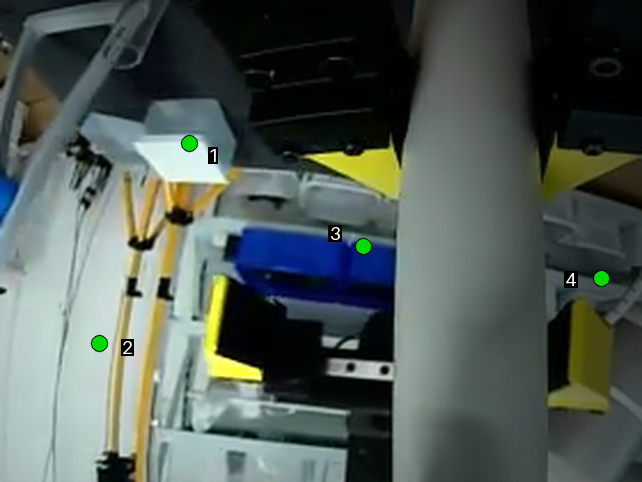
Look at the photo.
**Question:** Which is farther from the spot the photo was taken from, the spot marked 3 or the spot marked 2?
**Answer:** the spot marked 2

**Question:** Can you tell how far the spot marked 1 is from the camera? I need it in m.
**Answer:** about 0.59 m

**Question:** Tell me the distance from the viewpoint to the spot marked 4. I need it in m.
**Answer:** about 2.20 m

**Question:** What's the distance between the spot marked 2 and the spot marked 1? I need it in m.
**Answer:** about 2.14 m

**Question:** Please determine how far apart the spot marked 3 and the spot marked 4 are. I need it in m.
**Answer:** about 1.32 m

